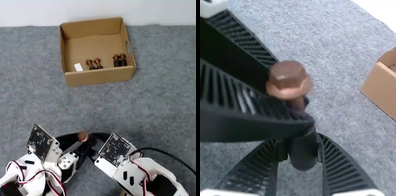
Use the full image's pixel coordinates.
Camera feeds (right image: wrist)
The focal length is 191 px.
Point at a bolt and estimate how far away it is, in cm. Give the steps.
Location: (289, 81)
Endpoints: (282, 99), (299, 63)
Size in pixels = √((299 − 282)² + (99 − 63)²) = 40 px
True size ≈ 1.9 cm
Distance from the camera = focal length × true size ÷ size in pixels = 191 × 1.9 ÷ 40 = 9.1 cm
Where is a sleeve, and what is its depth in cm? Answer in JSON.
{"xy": [301, 158], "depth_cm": 12.2}
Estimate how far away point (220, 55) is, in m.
0.093
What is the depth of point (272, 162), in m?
0.098
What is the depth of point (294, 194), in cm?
21.7
